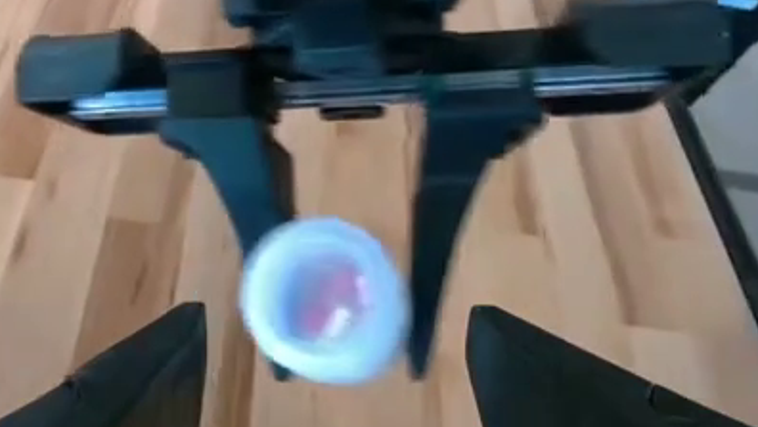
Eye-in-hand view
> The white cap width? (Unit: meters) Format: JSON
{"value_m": 0.036}
